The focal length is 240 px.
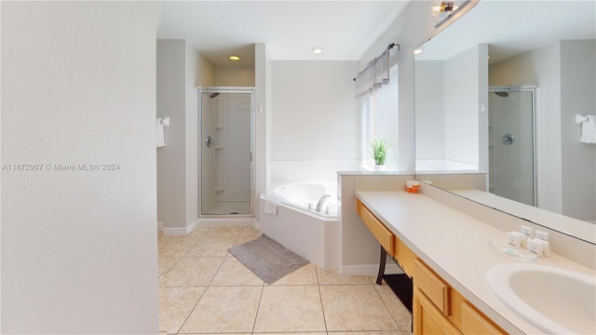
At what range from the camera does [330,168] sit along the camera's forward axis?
3.80m

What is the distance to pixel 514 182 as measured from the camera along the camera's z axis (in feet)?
3.91

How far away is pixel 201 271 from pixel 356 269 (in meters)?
1.41

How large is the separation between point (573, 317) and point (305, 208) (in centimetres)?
194

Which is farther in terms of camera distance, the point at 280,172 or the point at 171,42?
the point at 280,172

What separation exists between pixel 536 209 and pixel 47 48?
67.2 inches

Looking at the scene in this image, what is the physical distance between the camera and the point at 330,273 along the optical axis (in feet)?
7.18

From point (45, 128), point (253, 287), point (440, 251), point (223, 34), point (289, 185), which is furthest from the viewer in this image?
point (289, 185)

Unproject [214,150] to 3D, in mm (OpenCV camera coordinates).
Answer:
(-1244, -257, 3609)

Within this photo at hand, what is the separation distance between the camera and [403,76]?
225 centimetres

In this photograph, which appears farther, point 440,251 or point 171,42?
point 171,42

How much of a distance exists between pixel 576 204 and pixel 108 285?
5.31 ft

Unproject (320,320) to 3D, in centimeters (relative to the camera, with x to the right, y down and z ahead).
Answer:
(15, 102, 161)

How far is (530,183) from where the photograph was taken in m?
1.12

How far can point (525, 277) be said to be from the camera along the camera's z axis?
31.4 inches

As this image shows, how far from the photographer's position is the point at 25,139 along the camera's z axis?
414mm

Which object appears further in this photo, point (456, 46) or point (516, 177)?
point (456, 46)

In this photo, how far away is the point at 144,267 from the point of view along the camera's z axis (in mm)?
770

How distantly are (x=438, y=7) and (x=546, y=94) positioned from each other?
103 cm

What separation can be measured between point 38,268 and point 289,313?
156 centimetres

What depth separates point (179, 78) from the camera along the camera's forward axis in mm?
3027

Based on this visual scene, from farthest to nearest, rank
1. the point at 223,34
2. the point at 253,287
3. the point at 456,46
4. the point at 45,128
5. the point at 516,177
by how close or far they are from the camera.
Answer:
the point at 223,34 > the point at 253,287 > the point at 456,46 > the point at 516,177 > the point at 45,128

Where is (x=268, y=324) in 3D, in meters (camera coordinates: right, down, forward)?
(-0.19, 1.02, 1.58)
